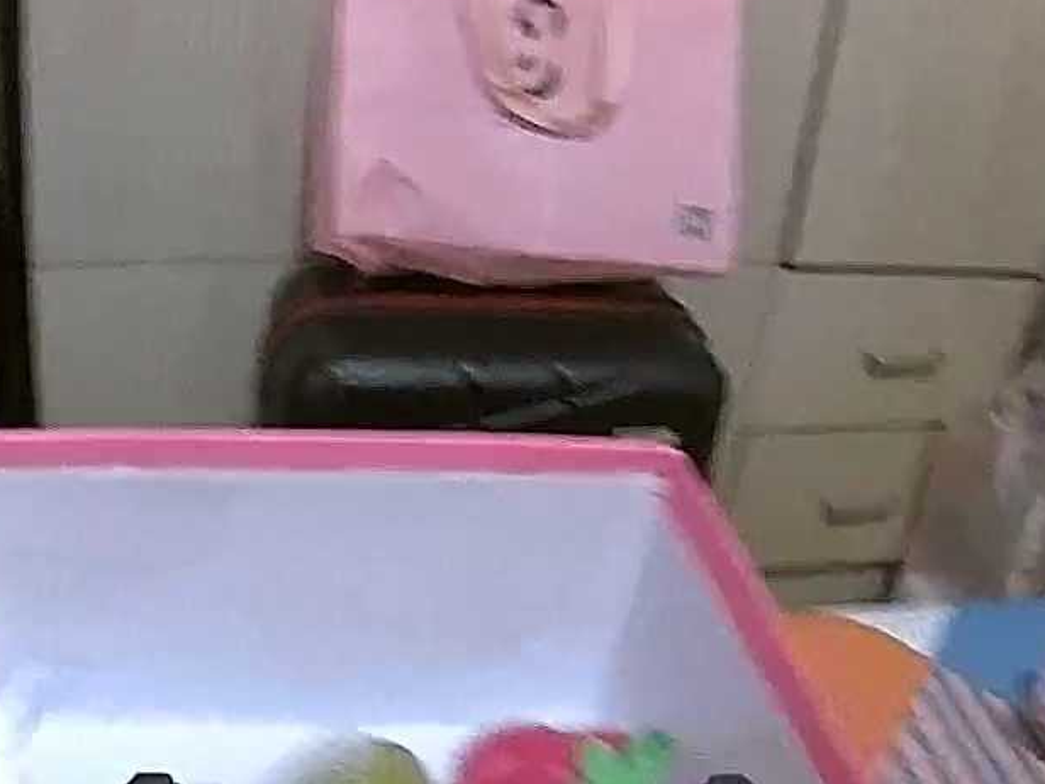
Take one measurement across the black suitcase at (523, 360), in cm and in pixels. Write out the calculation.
Physical span ≈ 36.0 cm
Opposite edges: (264, 335), (724, 381)
Span in pixels = √((724 − 264)² + (381 − 335)²) = 462 px
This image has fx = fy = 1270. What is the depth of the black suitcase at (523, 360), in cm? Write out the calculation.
Distance = focal length × physical span ÷ span in pixels = 1270 × 36.0 ÷ 462 = 99.0 cm
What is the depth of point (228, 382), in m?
1.138
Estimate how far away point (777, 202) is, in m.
1.153
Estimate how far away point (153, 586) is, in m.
0.362
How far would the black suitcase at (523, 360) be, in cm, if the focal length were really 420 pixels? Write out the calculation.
Distance = focal length × physical span ÷ span in pixels = 420 × 36.0 ÷ 462 = 32.7 cm
